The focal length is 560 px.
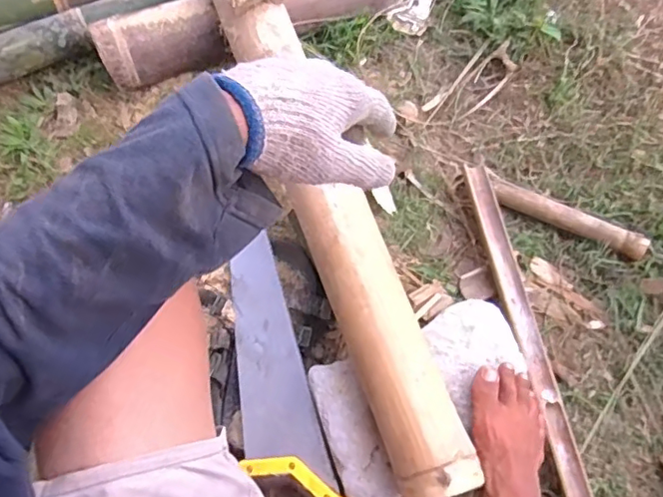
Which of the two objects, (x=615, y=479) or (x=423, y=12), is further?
(x=423, y=12)

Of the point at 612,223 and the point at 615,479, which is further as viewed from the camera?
the point at 612,223

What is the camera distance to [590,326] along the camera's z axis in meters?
0.808

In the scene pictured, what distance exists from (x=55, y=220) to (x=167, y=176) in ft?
0.217

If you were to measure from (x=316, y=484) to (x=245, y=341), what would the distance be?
19.7 centimetres

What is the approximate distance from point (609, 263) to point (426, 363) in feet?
1.175

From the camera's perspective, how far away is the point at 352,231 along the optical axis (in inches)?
25.78

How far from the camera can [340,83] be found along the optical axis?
1.189ft

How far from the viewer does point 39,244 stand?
1.001 ft

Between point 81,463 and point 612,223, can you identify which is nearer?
point 81,463

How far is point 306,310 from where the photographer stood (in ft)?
2.432

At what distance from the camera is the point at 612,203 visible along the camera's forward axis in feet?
2.692

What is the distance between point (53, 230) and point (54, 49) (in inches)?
25.89

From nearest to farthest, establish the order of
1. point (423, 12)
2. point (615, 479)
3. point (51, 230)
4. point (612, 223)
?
point (51, 230) → point (615, 479) → point (612, 223) → point (423, 12)

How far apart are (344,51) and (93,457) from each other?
69.1 cm

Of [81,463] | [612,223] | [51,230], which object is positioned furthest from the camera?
[612,223]

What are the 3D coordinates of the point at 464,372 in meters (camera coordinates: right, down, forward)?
(0.163, 0.152, 0.694)

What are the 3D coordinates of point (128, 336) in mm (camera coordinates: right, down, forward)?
(-132, 57, 364)

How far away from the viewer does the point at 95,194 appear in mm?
309

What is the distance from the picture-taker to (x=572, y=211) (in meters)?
0.813

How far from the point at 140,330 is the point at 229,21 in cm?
52.3

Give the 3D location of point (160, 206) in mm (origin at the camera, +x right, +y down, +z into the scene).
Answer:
(-97, -24, 317)

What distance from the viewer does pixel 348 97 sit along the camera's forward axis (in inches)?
14.36
